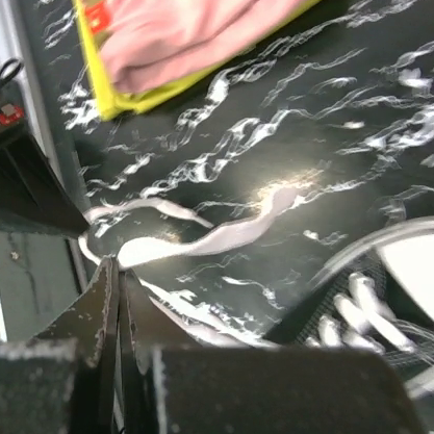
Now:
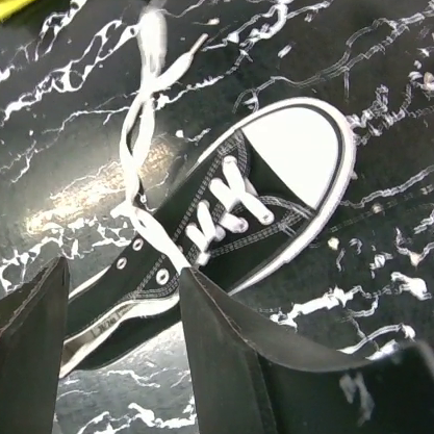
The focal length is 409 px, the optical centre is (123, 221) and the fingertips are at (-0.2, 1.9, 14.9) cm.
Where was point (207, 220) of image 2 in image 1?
[329, 334]
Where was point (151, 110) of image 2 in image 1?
[284, 209]
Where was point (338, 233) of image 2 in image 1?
out of view
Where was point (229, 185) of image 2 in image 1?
[360, 306]
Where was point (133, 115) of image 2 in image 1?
[265, 212]
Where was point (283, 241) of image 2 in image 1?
[423, 371]
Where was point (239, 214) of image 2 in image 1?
[373, 337]
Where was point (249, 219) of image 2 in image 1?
[383, 343]
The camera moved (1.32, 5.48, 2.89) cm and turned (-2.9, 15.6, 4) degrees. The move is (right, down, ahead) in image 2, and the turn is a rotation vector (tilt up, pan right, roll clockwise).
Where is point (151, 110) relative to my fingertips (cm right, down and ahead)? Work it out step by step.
Match in image 1: (284, 209)
Lens distortion: small
Corrected for the turn = (284, 209) rotated by (2.9, -15.6, -4) degrees = (164, 183)
Disparity in y = 183 - 110 = 73 px
Pixels from centre = 183 - 221 = -38 px
Depth = (focal length × move down - pixels from centre × move ahead) / disparity = (409 × 5.48 - (-38) × 2.89) / 73 = (2241.32 - (-109.82)) / 73 = 2351.14 / 73 = 32.2 cm
Right of the camera = (x - centre x) × depth / focal length = (151 - 123) × 32.2 / 409 = 2.2 cm
Down from the camera = (y - centre y) × depth / focal length = (110 - 221) × 32.2 / 409 = -8.7 cm
From the fingertips = (right, down, depth) - fingertips = (2.2, -8.7, 32.2) - (-0.2, 1.9, 14.9) = (2.4, -10.6, 17.3) cm
Between the fingers? no
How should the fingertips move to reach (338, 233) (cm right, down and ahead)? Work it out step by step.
Match in image 1: out of view, so can't triangulate
Estimated depth ≈ 27.9 cm
Right of the camera = (x - centre x) × depth / focal length = (338 - 123) × 27.9 / 409 = 14.7 cm
Down from the camera = (y - centre y) × depth / focal length = (233 - 221) × 27.9 / 409 = 0.8 cm
From the fingertips = (right, down, depth) - fingertips = (14.7, 0.8, 27.9) - (-0.2, 1.9, 14.9) = (14.9, -1.1, 13.0) cm
Between the fingers? no
